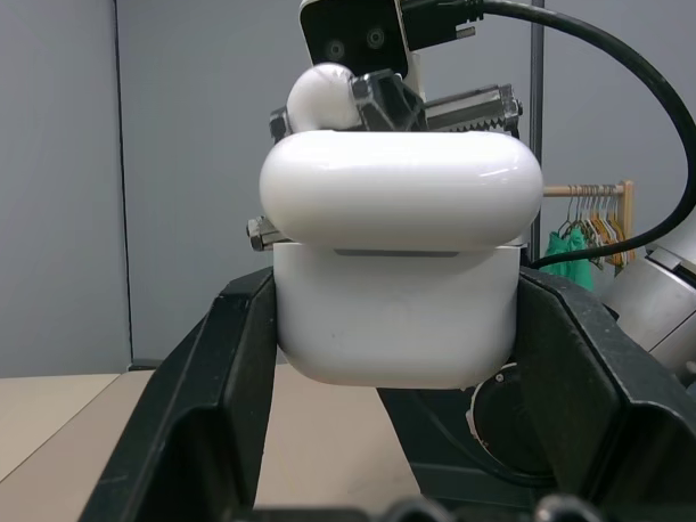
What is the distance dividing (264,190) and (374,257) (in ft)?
0.080

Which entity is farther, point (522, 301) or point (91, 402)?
point (91, 402)

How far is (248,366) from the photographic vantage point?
70 millimetres

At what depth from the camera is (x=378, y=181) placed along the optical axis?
7.4 cm

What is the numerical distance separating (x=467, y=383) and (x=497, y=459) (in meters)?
0.206

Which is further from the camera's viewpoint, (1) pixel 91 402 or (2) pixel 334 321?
(1) pixel 91 402

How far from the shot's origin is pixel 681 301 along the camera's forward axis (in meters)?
0.247

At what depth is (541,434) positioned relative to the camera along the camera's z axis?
0.080 metres

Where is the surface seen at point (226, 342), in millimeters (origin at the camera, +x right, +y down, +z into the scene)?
(-18, 12, 68)

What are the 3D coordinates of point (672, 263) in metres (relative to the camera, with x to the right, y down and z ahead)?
(0.186, 0.002, 0.255)

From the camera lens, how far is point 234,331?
0.233ft

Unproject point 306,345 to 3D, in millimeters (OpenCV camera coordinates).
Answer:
(-8, 17, 90)

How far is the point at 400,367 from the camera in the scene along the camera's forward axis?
8.9 cm

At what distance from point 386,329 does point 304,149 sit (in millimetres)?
38

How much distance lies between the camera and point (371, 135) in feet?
0.260

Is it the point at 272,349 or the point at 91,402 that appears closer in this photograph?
the point at 272,349

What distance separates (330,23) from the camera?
0.183 m

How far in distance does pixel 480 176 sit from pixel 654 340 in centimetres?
23.9

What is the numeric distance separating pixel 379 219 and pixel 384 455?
1.294 feet

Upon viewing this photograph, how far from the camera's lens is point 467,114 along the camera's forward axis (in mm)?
132
